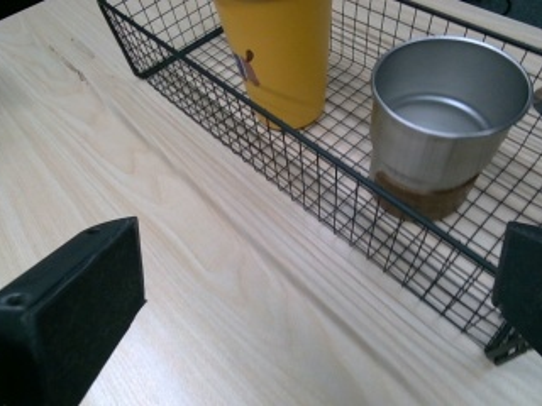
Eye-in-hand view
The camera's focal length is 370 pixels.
Point 160,219 further away than point 241,315?
Answer: Yes
Who is nearer to the camera, point 187,337 or point 326,215?
Answer: Point 187,337
Compared with point 227,303, is point 5,237 closer to the camera?
Answer: No
Need depth of point 97,93 from the camera.
Answer: ~35.9 centimetres
